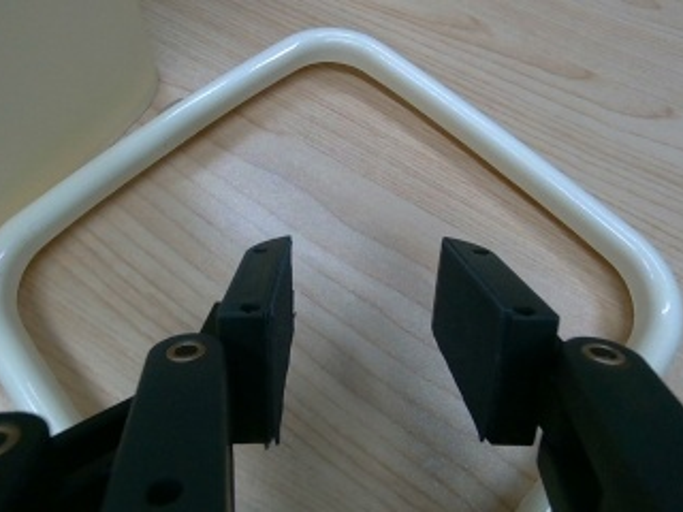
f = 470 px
Does the surface at (30, 274) lie farther from the camera than the handle @ (338, 50)? -> Nope
From this vantage point, how far off is the surface at (122, 289) (meters)? Just the number. -> 0.140
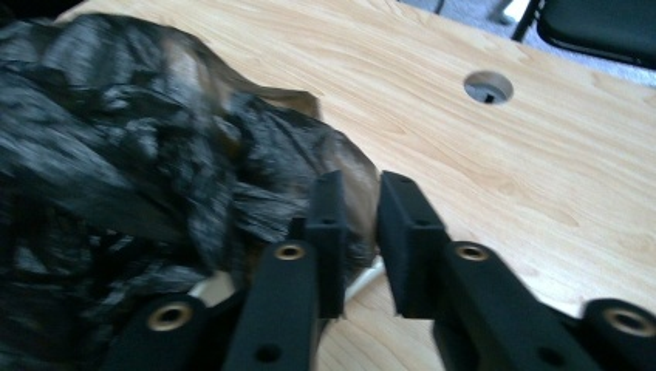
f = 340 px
Does the surface at (390, 147) lie farther from the camera than the surface at (248, 53)? -> Nope
From this vantage point, how far off is the surface at (607, 152) (meters)? Just the number. -> 0.304
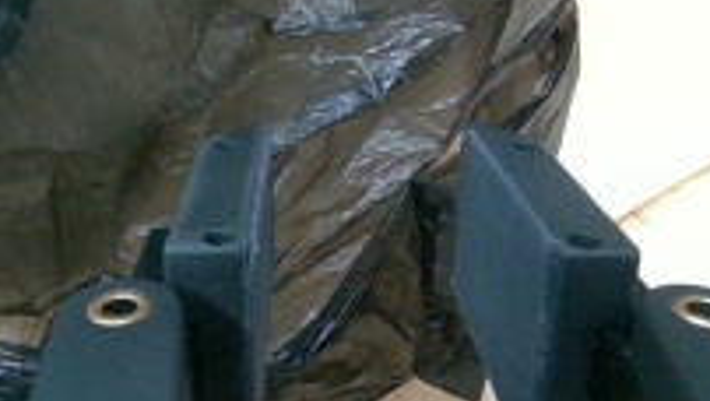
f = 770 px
Does the surface at (525, 107) lie farther from the camera than the surface at (110, 177)? -> Yep
From this vantage point, how far off is the surface at (300, 68) (meters)? Just the number. -> 0.099
